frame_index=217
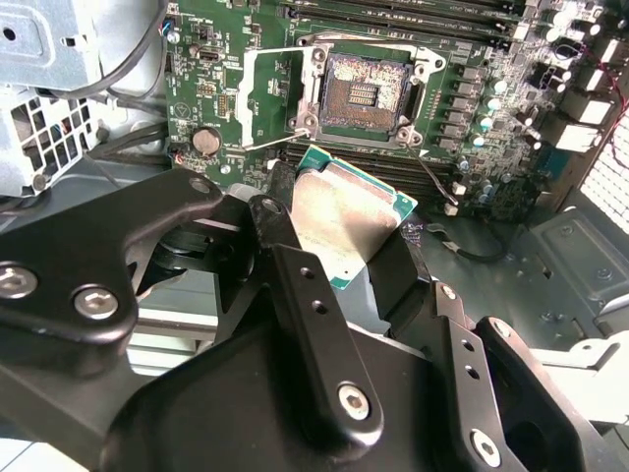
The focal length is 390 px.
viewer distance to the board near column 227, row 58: 26.8 cm.
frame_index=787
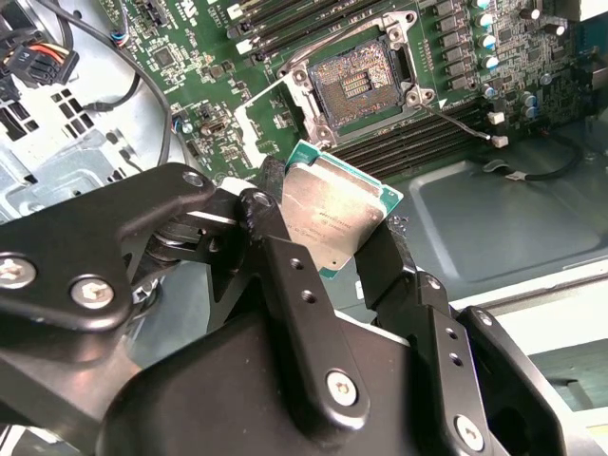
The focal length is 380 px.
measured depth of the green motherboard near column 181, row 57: 26.9 cm.
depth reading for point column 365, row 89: 27.7 cm.
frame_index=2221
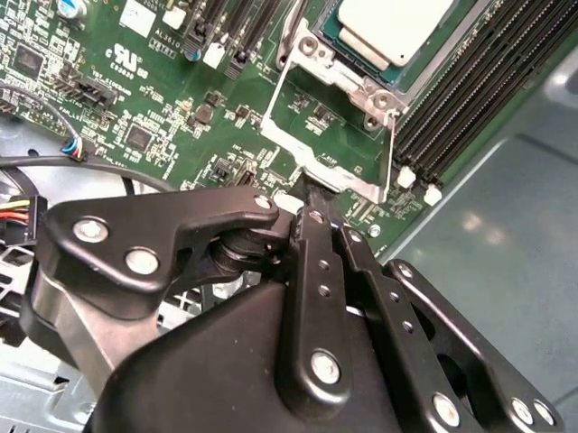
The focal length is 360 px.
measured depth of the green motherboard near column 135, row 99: 18.0 cm.
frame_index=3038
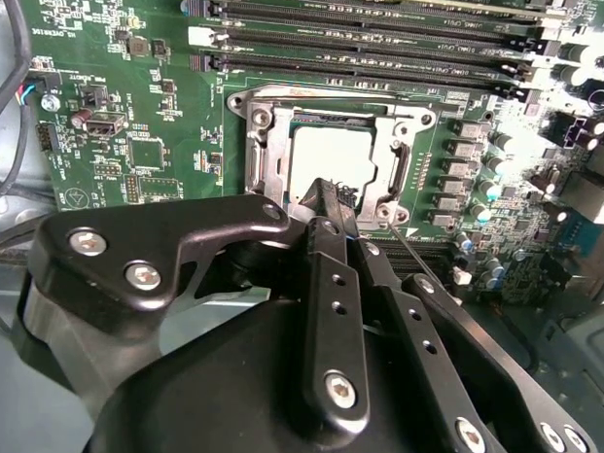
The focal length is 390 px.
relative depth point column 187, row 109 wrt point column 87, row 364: 11.8 cm.
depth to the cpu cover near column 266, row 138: 19.0 cm.
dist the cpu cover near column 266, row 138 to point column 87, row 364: 14.3 cm.
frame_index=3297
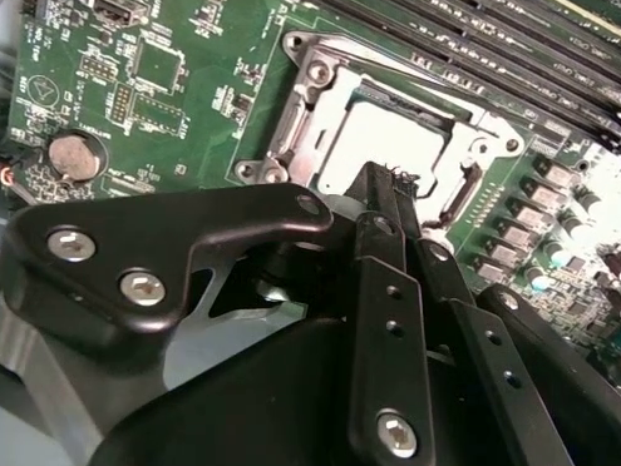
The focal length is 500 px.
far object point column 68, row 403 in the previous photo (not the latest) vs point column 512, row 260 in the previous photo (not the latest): Point column 512, row 260 in the previous photo (not the latest).
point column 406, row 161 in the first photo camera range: 31.0 cm.
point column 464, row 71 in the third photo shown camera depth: 18.0 cm.
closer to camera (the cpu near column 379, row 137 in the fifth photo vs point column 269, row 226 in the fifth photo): Point column 269, row 226 in the fifth photo.
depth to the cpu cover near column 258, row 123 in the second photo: 29.6 cm.
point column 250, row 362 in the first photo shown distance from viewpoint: 7.1 cm.
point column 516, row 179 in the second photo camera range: 27.1 cm.
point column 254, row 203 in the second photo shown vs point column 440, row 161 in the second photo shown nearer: Point column 254, row 203 in the second photo shown.
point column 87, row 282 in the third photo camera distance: 6.6 cm.
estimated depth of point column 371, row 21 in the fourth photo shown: 16.7 cm.
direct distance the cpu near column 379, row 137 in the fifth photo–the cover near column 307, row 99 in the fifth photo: 3.1 cm.
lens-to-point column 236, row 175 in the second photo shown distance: 32.2 cm.
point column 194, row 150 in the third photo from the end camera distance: 19.4 cm.
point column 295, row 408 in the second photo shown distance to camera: 6.3 cm.
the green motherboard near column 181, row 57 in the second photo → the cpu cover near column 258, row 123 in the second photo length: 7.2 cm.
